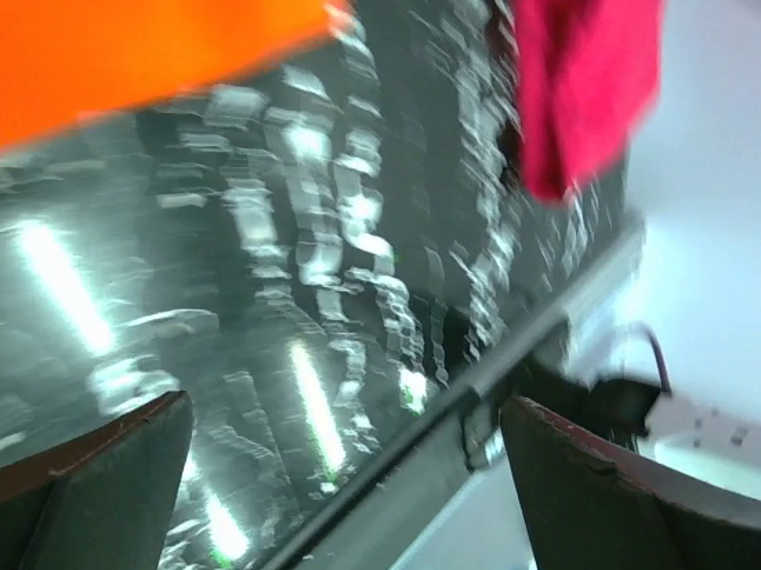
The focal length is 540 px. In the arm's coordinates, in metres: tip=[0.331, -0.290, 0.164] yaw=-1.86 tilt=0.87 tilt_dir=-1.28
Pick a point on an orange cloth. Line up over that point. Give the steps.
Orange cloth: at (7, 72)
Going straight down, the gripper lands at: (120, 277)
Error right in the picture ~ -0.037 m
Error up in the picture ~ 0.084 m
Picture right, in the arm's axes = (cos(yaw), sin(yaw)) = (cos(-1.86), sin(-1.86)) = (-0.285, -0.958)
Picture up, in the arm's axes = (-sin(yaw), cos(yaw)) = (0.958, -0.285)
Move = error right * picture right + error up * picture up = -0.037 * (-0.285, -0.958) + 0.084 * (0.958, -0.285) = (0.091, 0.012) m
Goal = tip + move = (0.331, -0.290) + (0.091, 0.012) = (0.422, -0.278) m
Length of the move = sqrt(0.091**2 + 0.012**2) = 0.092 m
Lined up already (within 0.02 m)? 0.092 >= 0.02, so no
